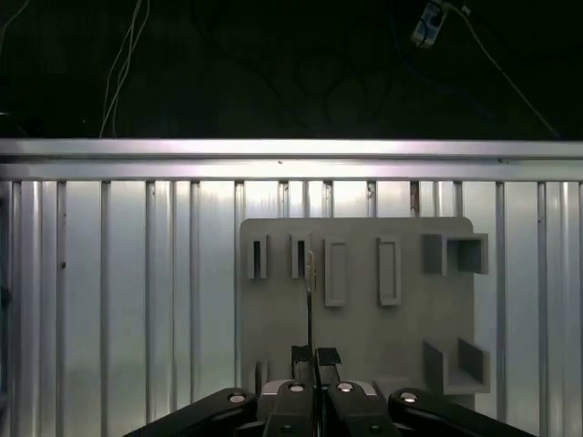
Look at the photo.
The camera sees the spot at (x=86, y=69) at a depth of 115.5 centimeters.
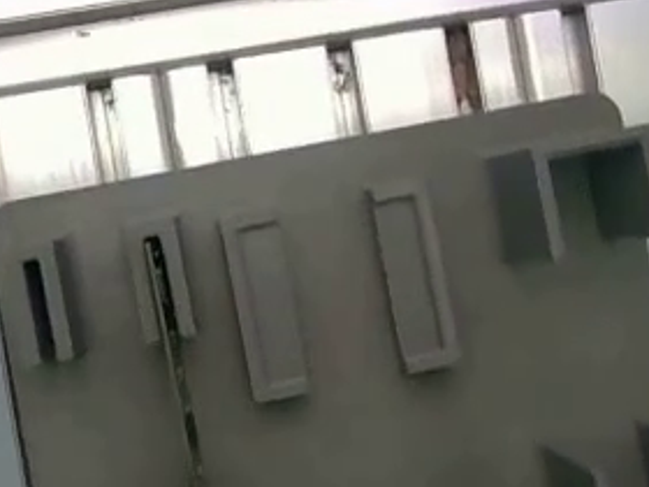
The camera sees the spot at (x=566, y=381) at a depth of 30.6 centimeters.
